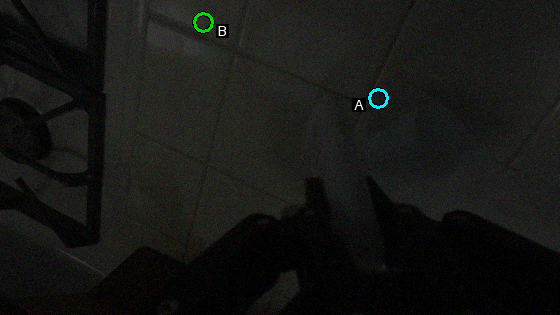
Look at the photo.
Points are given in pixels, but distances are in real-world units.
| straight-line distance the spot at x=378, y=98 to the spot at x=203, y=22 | 15.1 centimeters |
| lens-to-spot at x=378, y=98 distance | 23.7 centimeters |
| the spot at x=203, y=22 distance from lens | 25.7 centimeters |
